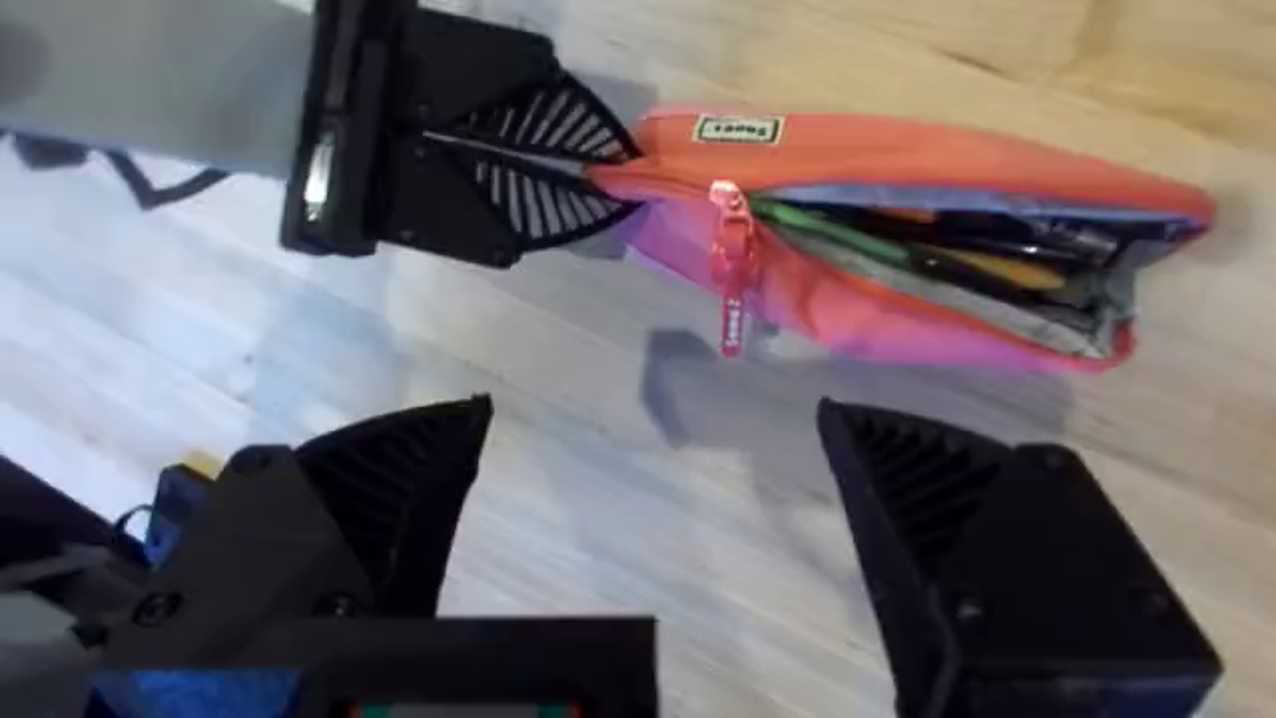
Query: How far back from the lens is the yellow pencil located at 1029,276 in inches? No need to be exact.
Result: Roughly 11 in.
